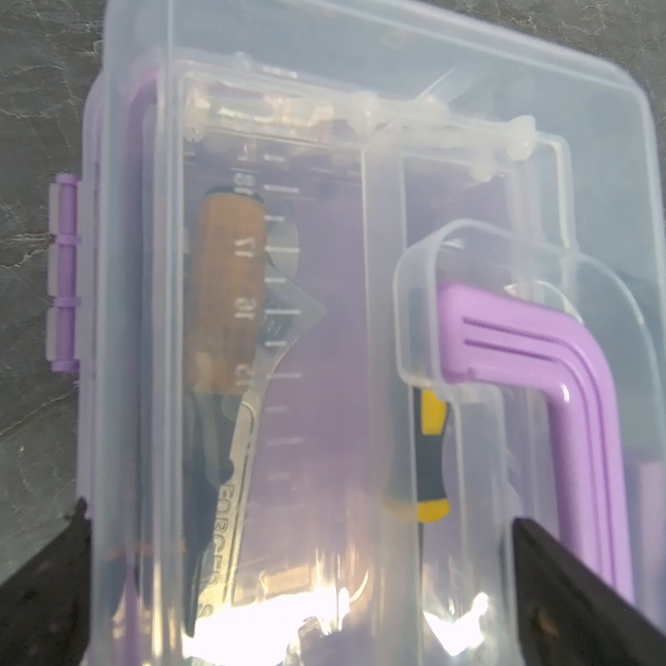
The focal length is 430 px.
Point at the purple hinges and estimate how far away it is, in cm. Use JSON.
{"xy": [64, 272], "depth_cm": 10.6}
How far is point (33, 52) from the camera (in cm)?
18.0
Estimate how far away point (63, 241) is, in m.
0.106
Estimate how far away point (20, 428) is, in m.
0.166
